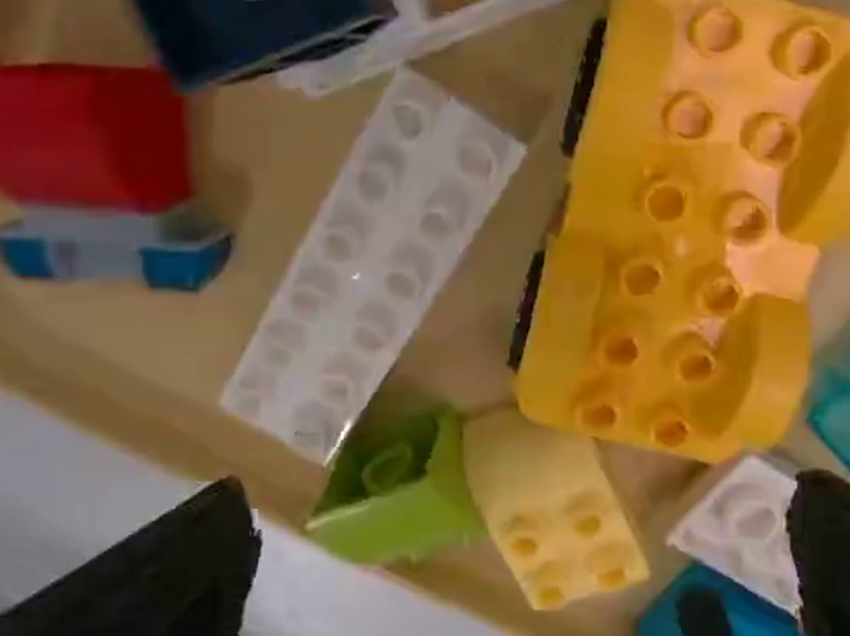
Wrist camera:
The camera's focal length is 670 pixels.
Q: On a mirror-reversed display of this view, which side of the green block near [412, 494] would the small white block near [749, 530] show up on, left or right?
A: left
Q: Suppose a pointer is wrongly resting on the small white block near [749, 530] instead of the long white block near [374, 262]. To fix it, should it slide right or left in the picture?
A: left
Q: Splitting the image with a vertical line between the long white block near [374, 262] and the small yellow block near [556, 511], is the small yellow block near [556, 511] in the left or right part?
A: right
Q: With a barrier placed midway between the green block near [412, 494] and the small yellow block near [556, 511], which side of it in the image, right or left, would the arm reach to grab the green block near [412, 494]?
A: left
